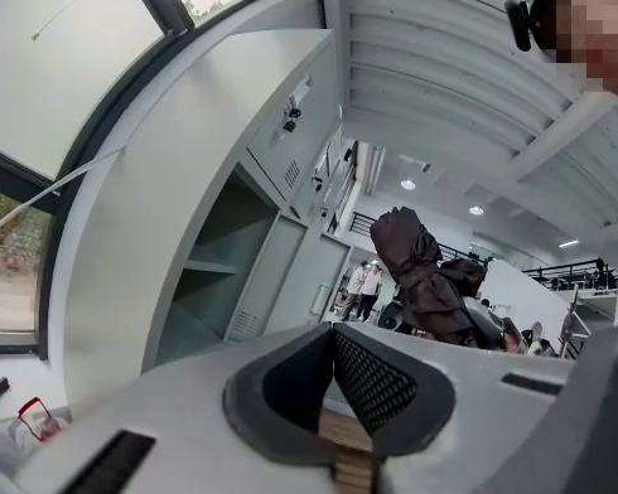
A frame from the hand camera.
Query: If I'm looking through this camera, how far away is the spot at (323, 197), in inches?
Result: 35.3 inches
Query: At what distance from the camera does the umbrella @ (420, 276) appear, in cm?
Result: 21.8 centimetres
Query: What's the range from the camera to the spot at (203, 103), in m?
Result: 0.336 metres
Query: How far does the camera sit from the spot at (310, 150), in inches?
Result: 22.0 inches
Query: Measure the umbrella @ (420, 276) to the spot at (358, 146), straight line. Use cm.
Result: 567.4 centimetres
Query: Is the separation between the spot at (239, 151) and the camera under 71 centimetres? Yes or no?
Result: Yes
